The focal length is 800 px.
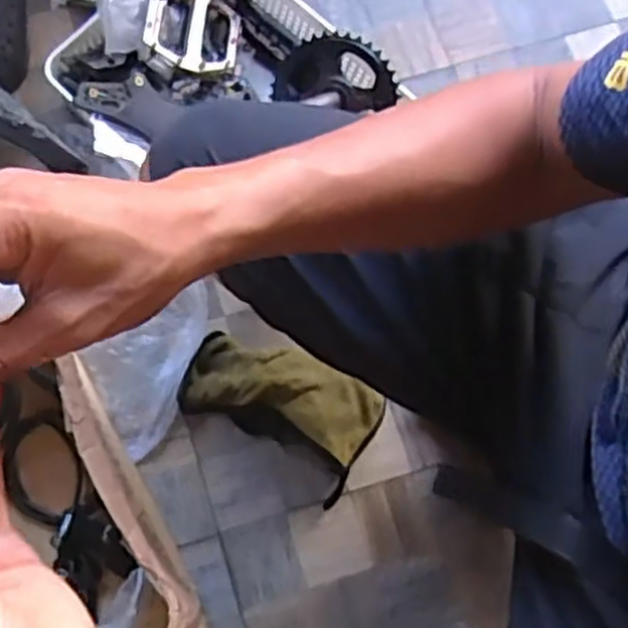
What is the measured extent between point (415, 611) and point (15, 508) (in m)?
0.386

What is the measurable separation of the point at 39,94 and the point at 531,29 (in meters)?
0.559

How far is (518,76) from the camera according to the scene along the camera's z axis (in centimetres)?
43.3

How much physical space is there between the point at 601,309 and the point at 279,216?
0.857 feet

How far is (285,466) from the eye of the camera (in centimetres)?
80.1

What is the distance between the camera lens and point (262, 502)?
2.631 ft

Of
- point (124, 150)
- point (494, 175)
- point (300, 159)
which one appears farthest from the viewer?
point (124, 150)

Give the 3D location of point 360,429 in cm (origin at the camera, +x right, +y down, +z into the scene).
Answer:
(4.0, 10.8, 80.9)

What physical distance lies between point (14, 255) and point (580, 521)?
1.137 feet

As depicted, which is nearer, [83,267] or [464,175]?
[83,267]

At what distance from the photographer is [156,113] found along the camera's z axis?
2.592ft

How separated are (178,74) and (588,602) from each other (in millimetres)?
586

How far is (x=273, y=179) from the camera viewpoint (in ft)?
1.193

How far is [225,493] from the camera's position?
797 mm

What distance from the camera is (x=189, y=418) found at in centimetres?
80.8

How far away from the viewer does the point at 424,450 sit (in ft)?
2.741

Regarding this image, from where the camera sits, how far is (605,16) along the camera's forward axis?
3.067ft

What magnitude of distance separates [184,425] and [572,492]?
412 millimetres

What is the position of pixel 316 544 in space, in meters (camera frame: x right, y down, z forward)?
(-0.003, 0.218, 0.812)

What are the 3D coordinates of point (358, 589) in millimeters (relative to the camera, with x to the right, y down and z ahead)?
(36, 255, 810)

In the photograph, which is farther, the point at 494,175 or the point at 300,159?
the point at 494,175

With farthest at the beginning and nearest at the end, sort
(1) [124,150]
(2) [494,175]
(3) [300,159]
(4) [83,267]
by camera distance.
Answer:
(1) [124,150]
(2) [494,175]
(3) [300,159]
(4) [83,267]
